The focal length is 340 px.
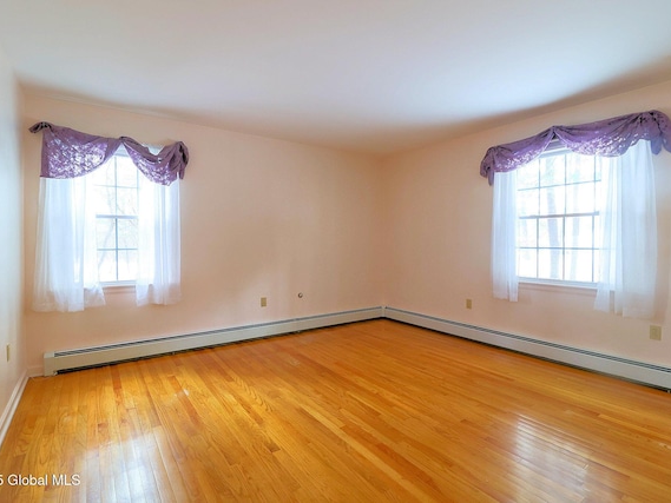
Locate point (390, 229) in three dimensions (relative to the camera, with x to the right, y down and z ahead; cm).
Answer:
(88, -36, 543)

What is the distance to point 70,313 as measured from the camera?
3210 millimetres

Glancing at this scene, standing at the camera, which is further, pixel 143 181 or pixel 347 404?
pixel 143 181

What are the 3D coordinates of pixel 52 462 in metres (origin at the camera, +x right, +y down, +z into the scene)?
(-1.52, 1.13, 1.84)

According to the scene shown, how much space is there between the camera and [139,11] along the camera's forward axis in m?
1.94

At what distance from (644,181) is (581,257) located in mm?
821

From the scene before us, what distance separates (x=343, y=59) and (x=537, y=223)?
2.67 meters

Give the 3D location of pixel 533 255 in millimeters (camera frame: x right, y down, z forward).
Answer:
(2153, 39, 3702)

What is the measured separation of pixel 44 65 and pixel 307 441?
3242 mm

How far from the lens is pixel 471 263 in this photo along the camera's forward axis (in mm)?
4257

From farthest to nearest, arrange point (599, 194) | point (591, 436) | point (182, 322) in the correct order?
1. point (182, 322)
2. point (599, 194)
3. point (591, 436)

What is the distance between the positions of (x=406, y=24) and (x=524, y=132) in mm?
2324

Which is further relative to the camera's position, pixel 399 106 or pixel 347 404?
pixel 399 106

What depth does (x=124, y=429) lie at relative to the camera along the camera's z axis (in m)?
2.18

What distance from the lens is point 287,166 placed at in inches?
178

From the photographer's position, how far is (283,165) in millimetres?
4500

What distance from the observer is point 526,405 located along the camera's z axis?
2499 mm

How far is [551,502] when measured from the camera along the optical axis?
1.55m

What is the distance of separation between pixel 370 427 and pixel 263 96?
2807 millimetres

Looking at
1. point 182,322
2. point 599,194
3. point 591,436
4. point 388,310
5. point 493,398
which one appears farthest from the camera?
point 388,310

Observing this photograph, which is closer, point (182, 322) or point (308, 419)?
point (308, 419)

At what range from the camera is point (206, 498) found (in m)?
1.58

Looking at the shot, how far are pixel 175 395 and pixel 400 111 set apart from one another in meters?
3.27
